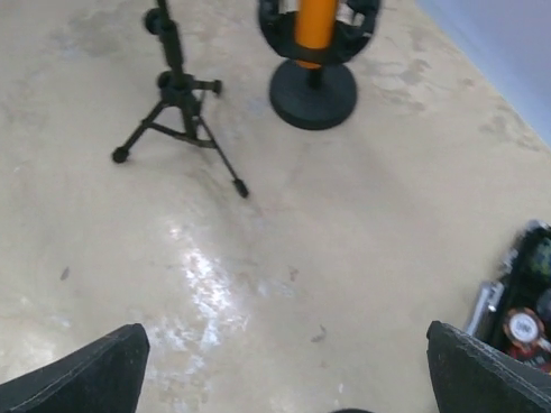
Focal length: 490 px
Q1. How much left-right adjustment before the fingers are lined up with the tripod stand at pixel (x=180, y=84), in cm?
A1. left: 10.2 cm

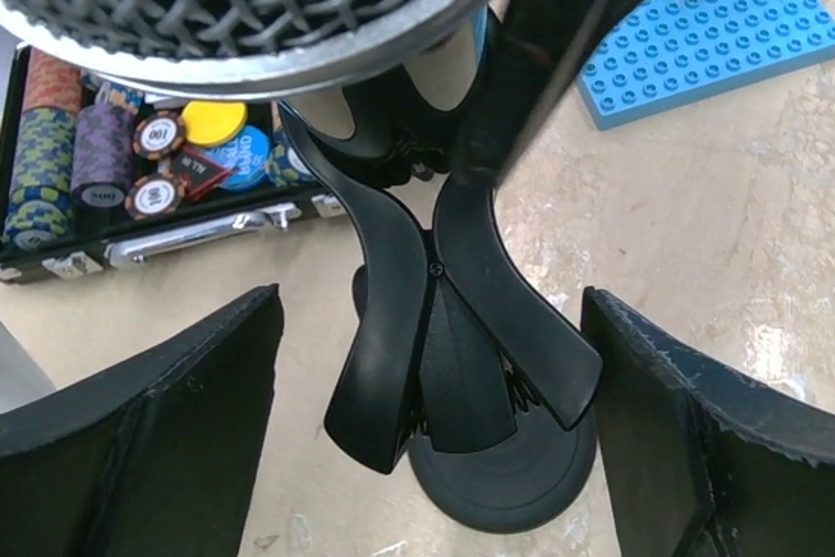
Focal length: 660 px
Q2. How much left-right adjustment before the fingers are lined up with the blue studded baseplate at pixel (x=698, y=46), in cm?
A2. right: 18.0 cm

